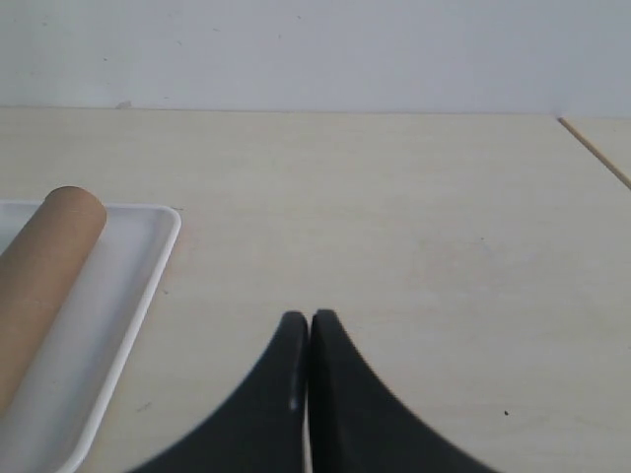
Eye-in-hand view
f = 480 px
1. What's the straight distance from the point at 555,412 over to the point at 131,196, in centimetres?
40 centimetres
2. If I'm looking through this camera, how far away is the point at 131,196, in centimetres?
48 centimetres
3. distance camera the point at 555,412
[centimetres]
30 centimetres
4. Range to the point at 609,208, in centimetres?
48 centimetres
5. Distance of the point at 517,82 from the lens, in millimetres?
631 millimetres
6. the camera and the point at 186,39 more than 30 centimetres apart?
Yes
